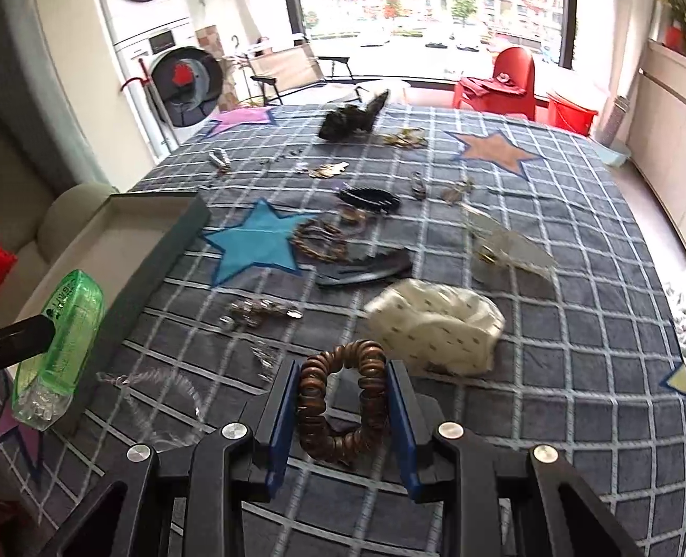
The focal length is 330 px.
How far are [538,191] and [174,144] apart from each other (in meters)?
1.414

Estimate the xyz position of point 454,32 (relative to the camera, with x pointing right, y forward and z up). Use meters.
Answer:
(0.691, 1.496, 1.535)

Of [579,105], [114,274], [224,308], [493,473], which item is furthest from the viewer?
[579,105]

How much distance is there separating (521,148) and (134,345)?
542 mm

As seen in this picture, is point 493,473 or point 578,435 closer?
point 493,473

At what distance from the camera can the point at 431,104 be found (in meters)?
1.800

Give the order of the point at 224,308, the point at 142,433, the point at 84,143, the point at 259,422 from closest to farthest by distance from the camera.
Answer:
the point at 259,422 → the point at 142,433 → the point at 224,308 → the point at 84,143

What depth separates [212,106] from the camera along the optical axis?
5.474ft

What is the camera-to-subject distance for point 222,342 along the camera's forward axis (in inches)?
9.55

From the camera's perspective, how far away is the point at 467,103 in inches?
55.23

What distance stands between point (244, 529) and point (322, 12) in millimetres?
2412

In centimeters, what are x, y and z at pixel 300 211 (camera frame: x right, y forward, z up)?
(-4.6, 34.1, 7.2)

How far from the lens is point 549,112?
4.529 ft

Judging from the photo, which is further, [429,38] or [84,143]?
[429,38]

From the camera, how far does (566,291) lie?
23.5cm

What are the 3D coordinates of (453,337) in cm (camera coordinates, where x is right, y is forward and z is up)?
(6.2, 17.1, -3.3)

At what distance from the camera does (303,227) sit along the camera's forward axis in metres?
0.314

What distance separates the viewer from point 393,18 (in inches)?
60.84

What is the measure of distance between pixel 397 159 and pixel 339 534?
396mm

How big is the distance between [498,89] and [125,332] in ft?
5.662

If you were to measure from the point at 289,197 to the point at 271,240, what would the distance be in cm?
7.3

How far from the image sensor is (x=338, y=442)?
0.111 meters
